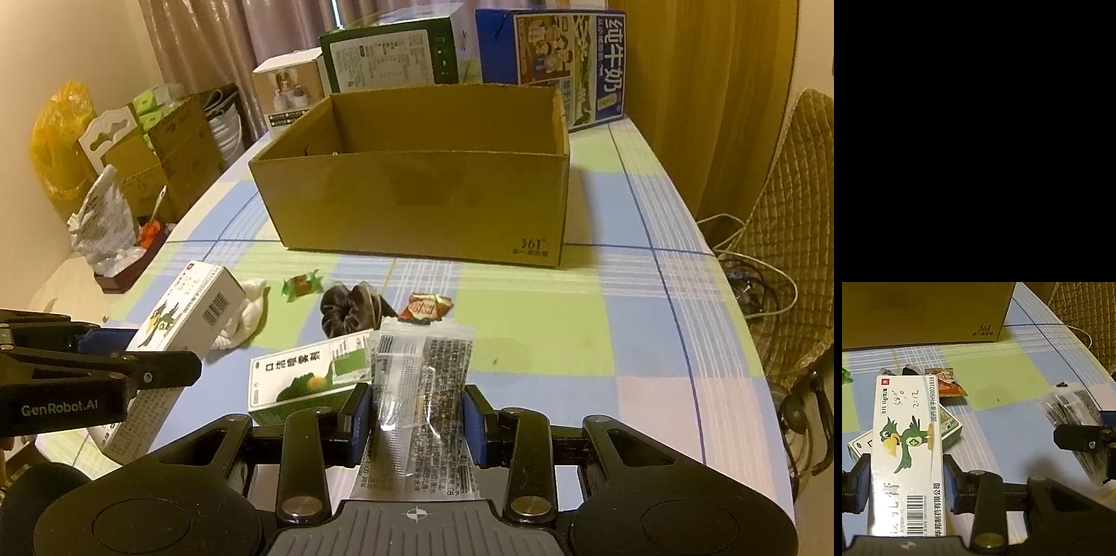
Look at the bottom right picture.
Tell me how far into the scene the open cardboard box at (895,304) sits, measured from the camera. [m]
=> 0.344 meters
Of the two, the green bird at (910,432) and the quilted chair at (1111,293), which is closest to the camera?
=> the green bird
What's nearer the camera in this picture, the packet at (1071,413) or the spot at (851,314)?
=> the packet at (1071,413)
Give me the depth of the spot at (1100,451). [m]
=> 0.178 meters
